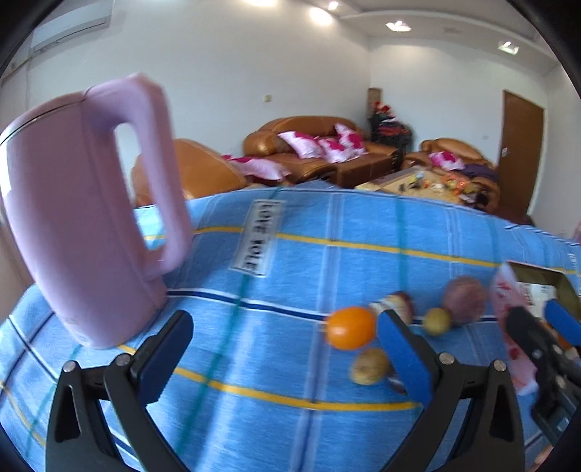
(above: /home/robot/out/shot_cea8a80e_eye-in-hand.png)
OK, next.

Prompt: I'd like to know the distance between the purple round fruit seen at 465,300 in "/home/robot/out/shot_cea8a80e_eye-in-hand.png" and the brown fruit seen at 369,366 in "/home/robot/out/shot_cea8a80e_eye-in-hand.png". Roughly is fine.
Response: 4 inches.

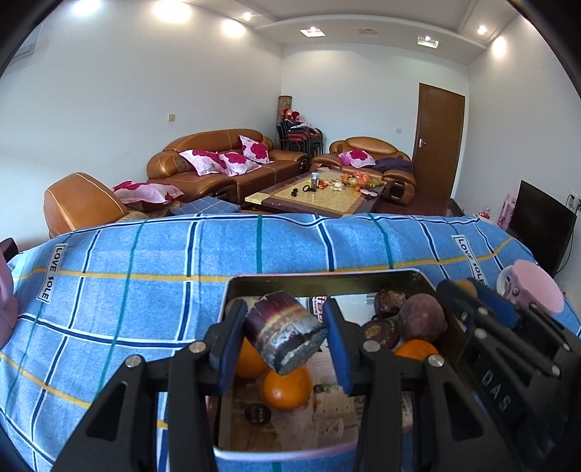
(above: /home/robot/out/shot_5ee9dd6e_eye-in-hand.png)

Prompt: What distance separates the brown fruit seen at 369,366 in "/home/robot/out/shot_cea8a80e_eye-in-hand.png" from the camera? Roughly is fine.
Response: 5 inches.

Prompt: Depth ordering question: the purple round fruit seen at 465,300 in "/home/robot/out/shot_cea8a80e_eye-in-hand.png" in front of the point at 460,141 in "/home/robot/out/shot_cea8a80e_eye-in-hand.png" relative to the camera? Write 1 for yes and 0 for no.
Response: 1

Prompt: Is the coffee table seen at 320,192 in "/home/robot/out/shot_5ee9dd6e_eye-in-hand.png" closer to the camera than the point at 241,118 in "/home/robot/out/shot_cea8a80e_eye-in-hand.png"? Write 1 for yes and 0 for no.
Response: 1

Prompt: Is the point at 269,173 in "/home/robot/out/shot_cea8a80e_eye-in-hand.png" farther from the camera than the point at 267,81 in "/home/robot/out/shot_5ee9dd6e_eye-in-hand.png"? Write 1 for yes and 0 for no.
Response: 0

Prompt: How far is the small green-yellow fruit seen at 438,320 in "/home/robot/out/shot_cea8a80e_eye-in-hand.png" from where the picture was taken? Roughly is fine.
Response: 6 inches.

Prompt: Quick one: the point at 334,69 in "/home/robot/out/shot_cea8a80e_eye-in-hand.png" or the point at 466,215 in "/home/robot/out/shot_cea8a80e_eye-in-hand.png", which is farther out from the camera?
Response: The point at 334,69 in "/home/robot/out/shot_cea8a80e_eye-in-hand.png".

